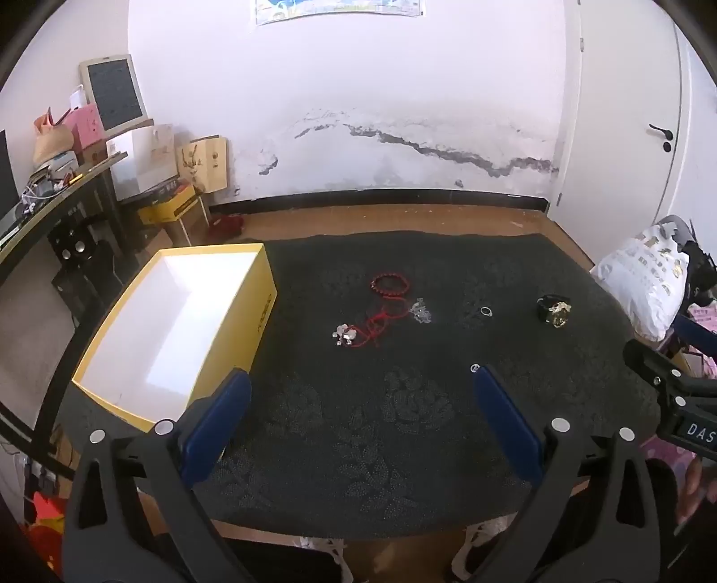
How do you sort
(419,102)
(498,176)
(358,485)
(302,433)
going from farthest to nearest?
(498,176) > (419,102) > (302,433) > (358,485)

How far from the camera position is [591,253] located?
49.04 inches

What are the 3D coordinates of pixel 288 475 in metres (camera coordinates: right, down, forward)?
(-0.081, 0.210, 0.253)

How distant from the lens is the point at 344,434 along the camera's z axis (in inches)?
11.57

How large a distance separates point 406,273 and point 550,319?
0.913ft

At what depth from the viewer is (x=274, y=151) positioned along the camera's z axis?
145.3 cm

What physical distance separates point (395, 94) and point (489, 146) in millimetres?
676

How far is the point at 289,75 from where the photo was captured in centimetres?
114.0

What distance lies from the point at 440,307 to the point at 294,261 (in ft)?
0.988

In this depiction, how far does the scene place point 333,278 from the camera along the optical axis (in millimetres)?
505

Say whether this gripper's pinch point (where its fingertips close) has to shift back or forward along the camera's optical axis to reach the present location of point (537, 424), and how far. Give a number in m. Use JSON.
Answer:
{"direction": "back", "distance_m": 0.066}

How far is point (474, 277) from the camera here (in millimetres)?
495

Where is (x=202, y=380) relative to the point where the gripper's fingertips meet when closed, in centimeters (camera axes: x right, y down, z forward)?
(-16.2, 5.8, 10.9)

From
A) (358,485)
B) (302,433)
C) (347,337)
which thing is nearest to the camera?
(358,485)

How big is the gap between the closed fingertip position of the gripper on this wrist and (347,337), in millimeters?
274

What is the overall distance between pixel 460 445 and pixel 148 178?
1.603 metres

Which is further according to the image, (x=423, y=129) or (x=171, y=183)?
(x=423, y=129)

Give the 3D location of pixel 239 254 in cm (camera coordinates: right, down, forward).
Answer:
(-19.5, -5.9, 41.6)

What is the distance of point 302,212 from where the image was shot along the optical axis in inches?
65.98

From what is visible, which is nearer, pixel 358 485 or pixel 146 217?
pixel 358 485

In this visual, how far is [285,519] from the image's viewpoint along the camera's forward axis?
212 mm

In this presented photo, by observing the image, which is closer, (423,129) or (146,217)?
(146,217)

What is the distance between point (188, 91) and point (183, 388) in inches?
68.21

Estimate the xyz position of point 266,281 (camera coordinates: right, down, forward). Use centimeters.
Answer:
(-14.9, -1.5, 42.4)

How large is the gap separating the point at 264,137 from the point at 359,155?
0.585m

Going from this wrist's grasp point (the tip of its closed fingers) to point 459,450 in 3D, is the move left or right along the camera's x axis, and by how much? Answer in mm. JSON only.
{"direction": "right", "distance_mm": 118}

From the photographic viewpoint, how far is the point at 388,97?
4.155 feet
